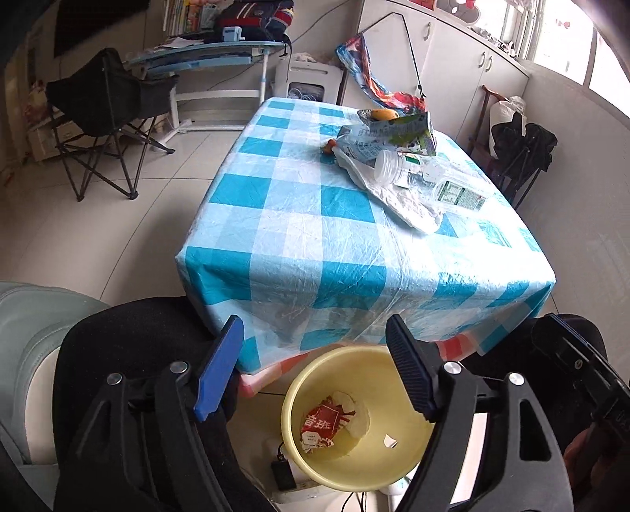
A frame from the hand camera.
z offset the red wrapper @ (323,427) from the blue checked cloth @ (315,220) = 19.0 centimetres
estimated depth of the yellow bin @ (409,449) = 25.3 centimetres
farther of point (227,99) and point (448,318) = Point (227,99)
